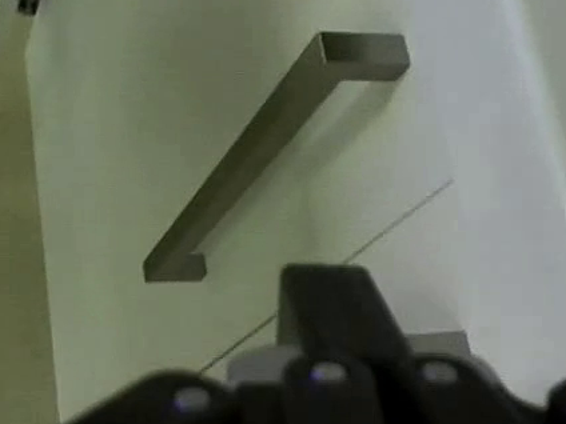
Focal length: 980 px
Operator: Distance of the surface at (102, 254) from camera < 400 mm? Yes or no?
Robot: No
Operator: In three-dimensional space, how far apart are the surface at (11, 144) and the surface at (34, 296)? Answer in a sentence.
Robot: A string stretched from the surface at (11, 144) to the surface at (34, 296) would measure 194 mm.
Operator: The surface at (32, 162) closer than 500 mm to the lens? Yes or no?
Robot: No
